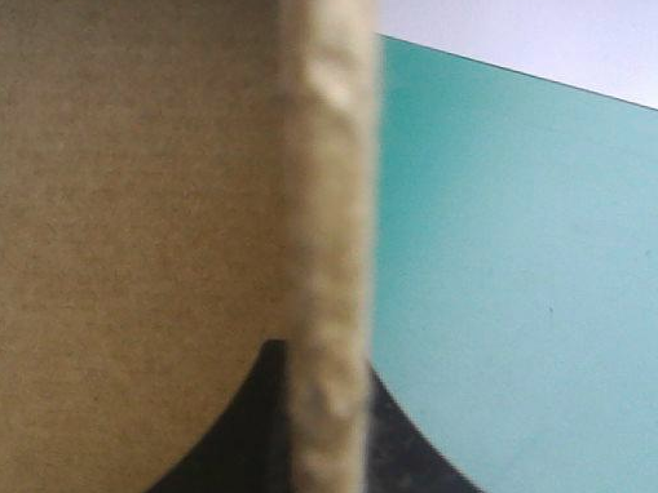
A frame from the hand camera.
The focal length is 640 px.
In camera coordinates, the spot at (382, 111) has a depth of 23.3 in.
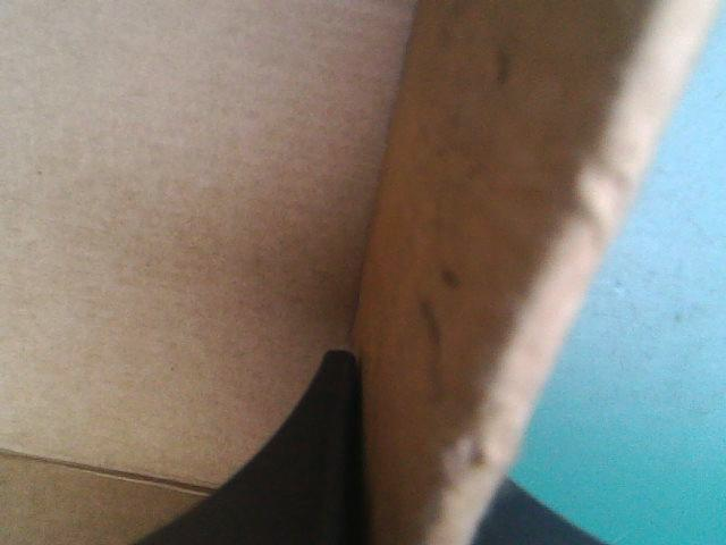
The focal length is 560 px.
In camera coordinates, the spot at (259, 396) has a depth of 6.9 in.
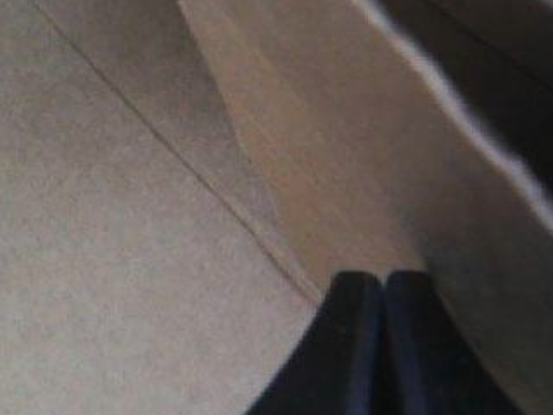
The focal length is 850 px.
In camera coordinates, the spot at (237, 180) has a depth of 11.5 in.
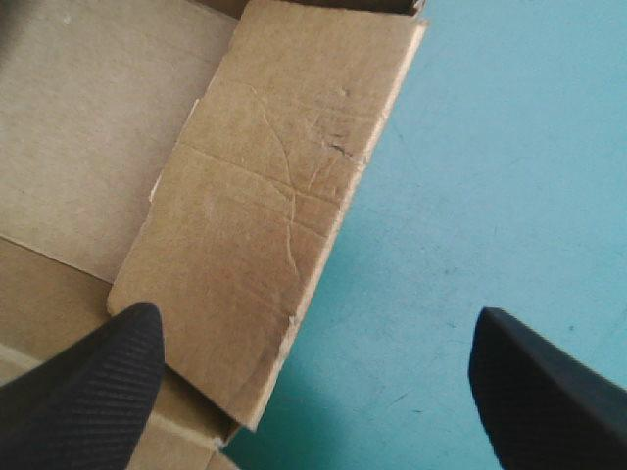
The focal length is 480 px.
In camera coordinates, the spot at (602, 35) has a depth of 12.0 in.
